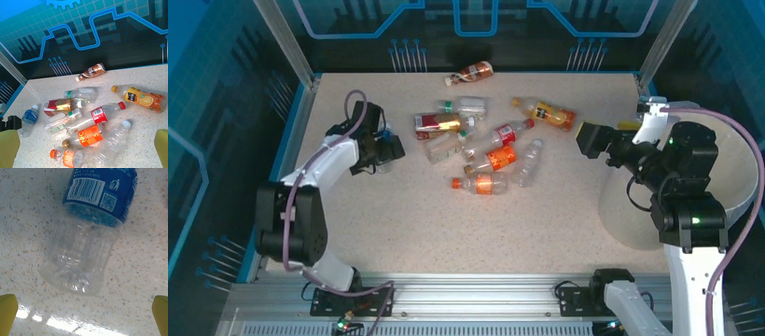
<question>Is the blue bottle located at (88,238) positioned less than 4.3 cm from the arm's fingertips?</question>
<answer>no</answer>
